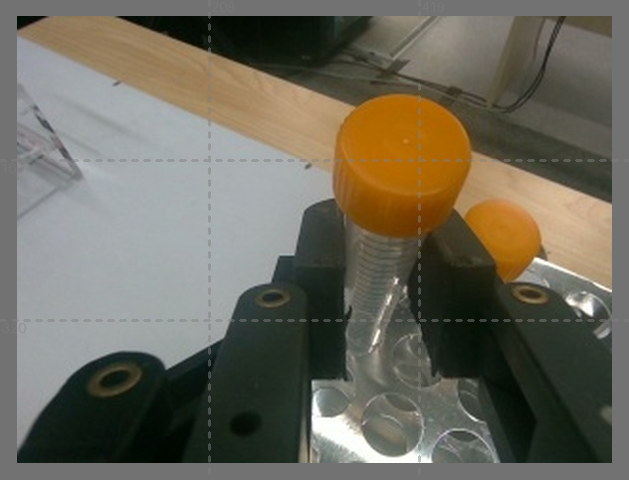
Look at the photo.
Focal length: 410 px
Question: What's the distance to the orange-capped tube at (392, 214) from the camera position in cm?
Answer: 6

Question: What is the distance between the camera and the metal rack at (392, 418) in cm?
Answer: 13

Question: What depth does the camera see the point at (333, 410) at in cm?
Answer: 13

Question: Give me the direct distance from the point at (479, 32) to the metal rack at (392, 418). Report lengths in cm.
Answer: 205

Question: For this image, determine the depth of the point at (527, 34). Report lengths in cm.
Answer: 128

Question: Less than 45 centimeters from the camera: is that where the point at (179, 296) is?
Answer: yes

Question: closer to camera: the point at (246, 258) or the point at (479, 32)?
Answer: point at (246, 258)

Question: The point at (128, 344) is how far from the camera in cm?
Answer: 23

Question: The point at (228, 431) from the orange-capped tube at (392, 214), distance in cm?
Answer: 3

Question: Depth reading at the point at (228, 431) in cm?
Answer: 5

